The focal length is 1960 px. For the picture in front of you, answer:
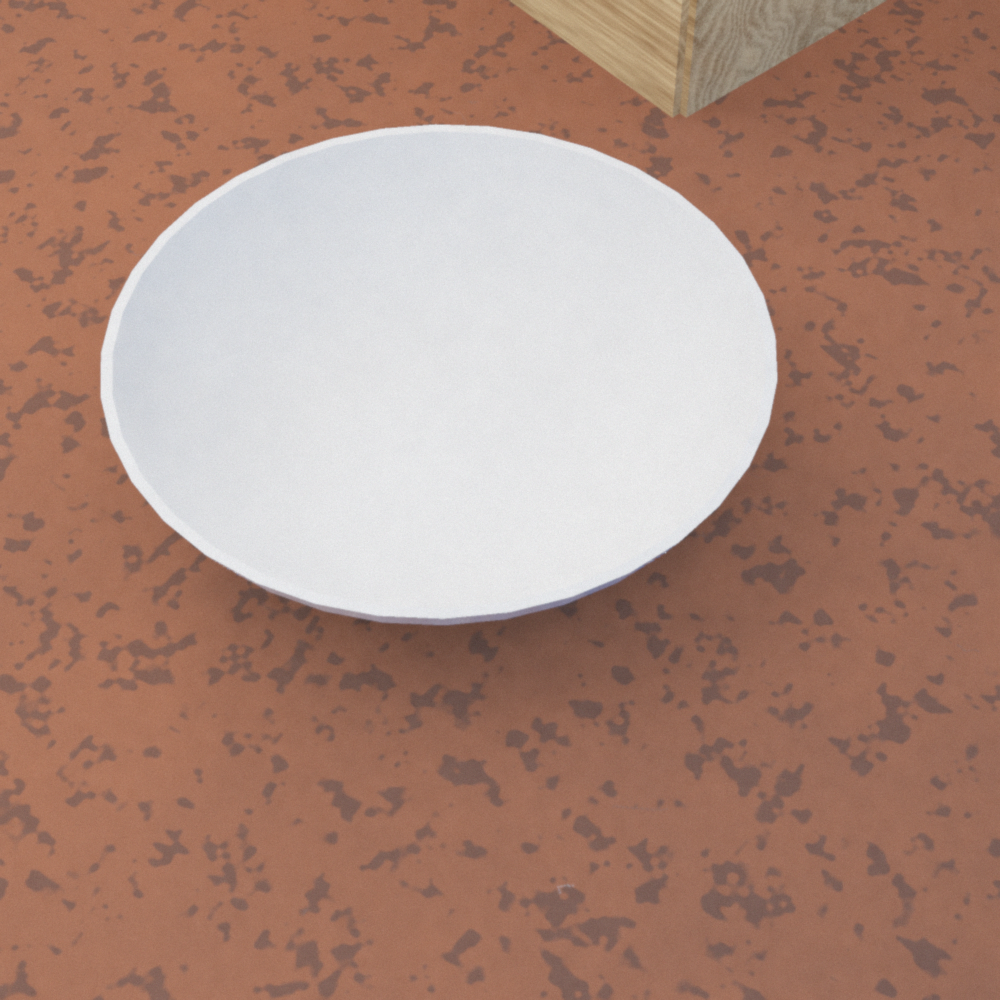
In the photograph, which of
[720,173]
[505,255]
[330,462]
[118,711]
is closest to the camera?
[118,711]

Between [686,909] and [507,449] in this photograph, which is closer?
[686,909]

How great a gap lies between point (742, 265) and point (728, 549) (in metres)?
0.080

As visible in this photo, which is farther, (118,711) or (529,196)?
(529,196)

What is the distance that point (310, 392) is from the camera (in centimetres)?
56.8

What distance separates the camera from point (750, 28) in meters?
0.645

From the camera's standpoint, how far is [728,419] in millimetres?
529

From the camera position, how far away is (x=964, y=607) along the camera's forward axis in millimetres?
524

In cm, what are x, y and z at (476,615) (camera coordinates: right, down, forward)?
(-0.6, 2.8, 47.1)

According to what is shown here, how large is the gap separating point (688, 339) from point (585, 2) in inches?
6.24

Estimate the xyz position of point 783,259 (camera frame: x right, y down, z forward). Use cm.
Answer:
(8.8, -7.5, 60.9)

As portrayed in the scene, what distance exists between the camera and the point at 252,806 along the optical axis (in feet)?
1.594

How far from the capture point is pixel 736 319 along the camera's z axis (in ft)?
1.787

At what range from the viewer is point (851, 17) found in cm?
68.3

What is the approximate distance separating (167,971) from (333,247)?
0.227m

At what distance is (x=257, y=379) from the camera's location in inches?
22.26

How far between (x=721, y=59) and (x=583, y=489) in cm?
18.1
